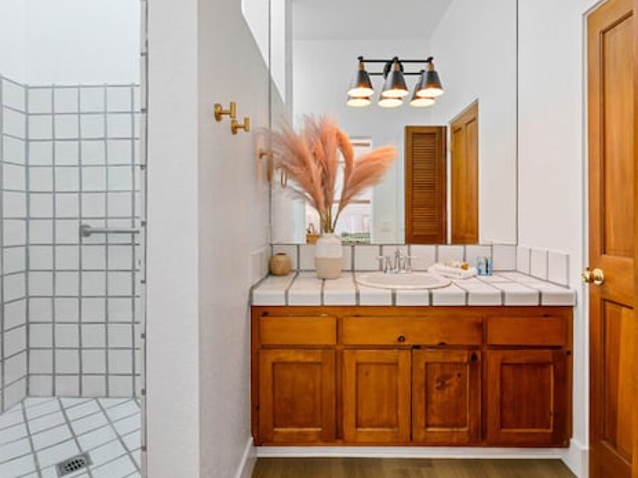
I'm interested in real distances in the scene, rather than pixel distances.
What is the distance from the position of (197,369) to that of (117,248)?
1415 millimetres

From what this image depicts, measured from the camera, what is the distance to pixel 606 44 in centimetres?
173

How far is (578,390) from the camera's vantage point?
6.66 ft

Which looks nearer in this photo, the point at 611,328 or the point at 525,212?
the point at 611,328

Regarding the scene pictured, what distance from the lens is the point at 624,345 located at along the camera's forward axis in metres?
1.72

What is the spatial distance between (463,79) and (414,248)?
105cm

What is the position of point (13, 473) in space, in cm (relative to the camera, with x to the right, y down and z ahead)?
(-120, 92, 183)

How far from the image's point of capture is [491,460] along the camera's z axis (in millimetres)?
2137

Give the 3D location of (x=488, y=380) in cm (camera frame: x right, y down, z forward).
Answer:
(79, 66, 210)

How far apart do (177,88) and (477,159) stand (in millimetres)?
1933

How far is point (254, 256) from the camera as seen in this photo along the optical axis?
221 centimetres

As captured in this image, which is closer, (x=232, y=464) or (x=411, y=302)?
(x=232, y=464)

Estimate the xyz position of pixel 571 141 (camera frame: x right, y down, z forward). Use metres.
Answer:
(1.14, -0.44, 1.97)

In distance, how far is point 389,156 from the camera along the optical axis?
2.43 metres

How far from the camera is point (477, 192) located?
2631mm

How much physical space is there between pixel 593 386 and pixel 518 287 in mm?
504

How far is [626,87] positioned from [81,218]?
257 cm

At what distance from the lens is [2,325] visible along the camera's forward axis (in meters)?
2.22

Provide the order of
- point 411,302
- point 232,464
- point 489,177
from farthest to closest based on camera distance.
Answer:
point 489,177
point 411,302
point 232,464

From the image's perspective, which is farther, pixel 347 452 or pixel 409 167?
pixel 409 167

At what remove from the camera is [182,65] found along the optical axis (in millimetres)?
1227

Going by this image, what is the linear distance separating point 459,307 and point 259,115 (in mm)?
1382

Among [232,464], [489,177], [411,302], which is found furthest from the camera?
[489,177]
